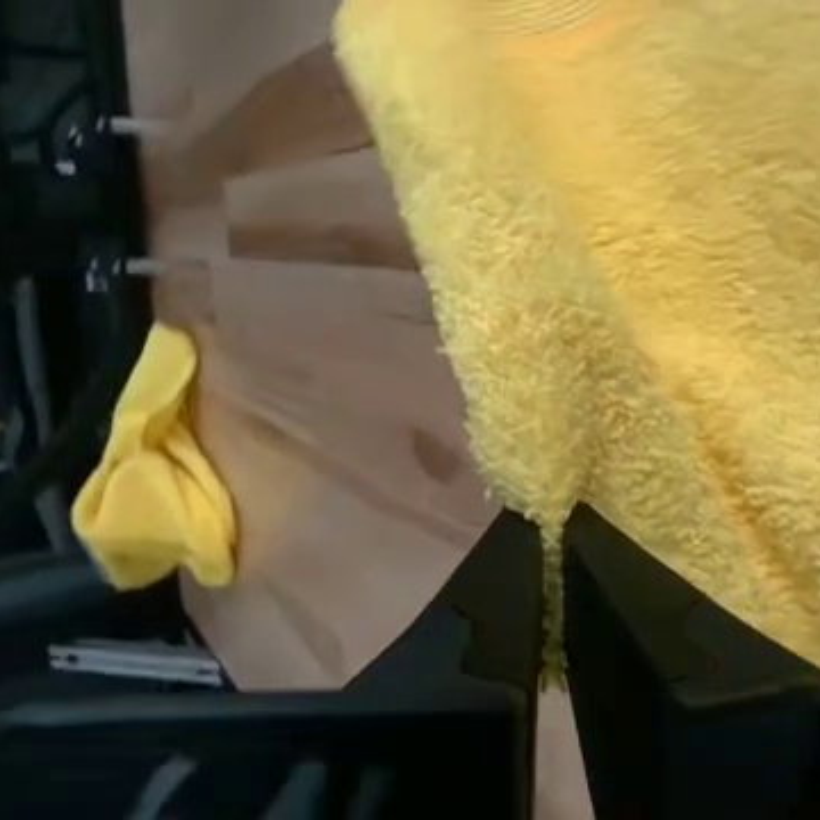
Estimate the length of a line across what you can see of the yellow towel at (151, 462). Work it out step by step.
True span ≈ 17.8 cm
Opposite edges: (148, 336), (155, 579)
Span in pixels = √((155 − 148)² + (579 − 336)²) = 243 px
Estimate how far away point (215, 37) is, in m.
0.39
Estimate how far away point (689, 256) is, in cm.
13.7
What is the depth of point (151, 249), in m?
0.58
